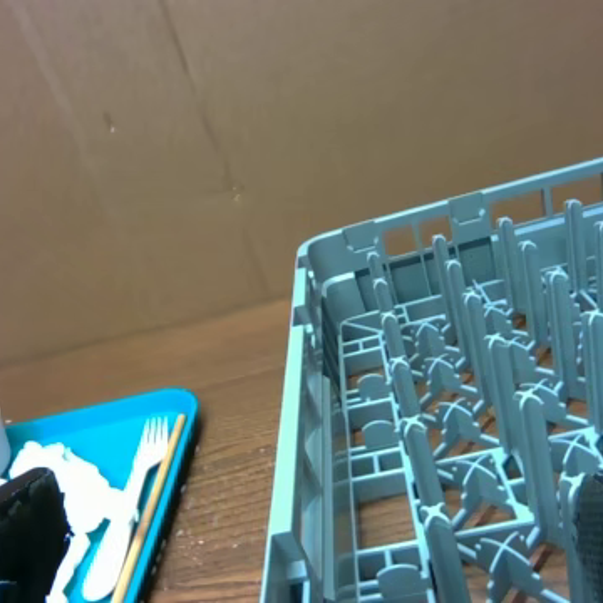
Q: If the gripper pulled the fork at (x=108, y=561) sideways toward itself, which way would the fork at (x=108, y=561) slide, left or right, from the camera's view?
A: Right
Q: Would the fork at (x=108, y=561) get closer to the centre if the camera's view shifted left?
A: Yes
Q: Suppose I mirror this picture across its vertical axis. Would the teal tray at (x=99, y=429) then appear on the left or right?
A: Right
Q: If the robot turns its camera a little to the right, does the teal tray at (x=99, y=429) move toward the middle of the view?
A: No
